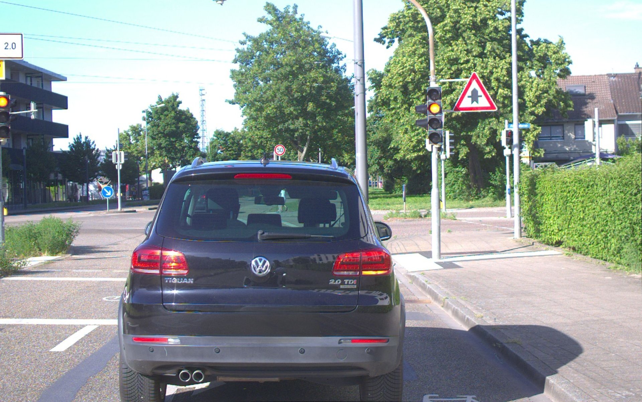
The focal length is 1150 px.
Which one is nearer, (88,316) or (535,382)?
(535,382)

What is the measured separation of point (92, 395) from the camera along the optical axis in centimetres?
826

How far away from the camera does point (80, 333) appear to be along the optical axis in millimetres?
11578

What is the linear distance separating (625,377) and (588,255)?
12.8 metres

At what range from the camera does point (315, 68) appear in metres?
69.6

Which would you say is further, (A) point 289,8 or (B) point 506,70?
(A) point 289,8

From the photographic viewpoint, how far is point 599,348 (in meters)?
9.78

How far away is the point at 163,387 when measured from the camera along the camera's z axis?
725cm

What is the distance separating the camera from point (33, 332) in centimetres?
1172

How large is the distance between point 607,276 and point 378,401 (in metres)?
9.90

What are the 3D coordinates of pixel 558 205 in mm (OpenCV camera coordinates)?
(4731, 177, 22604)

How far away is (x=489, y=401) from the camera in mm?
8070

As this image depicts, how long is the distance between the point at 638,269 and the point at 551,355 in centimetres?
799

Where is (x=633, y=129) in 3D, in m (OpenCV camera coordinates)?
(20.47, -4.33, 74.63)

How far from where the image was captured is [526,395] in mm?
8394

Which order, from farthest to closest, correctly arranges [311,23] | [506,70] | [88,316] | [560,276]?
[311,23]
[506,70]
[560,276]
[88,316]

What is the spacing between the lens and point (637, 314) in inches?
474

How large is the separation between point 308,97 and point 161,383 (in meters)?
62.7

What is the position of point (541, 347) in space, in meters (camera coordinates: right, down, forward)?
(1.95, 1.30, 10.01)

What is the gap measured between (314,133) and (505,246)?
151 ft

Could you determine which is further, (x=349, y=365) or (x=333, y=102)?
(x=333, y=102)

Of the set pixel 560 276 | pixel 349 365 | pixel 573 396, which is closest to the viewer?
pixel 349 365

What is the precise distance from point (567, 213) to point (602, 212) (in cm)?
284
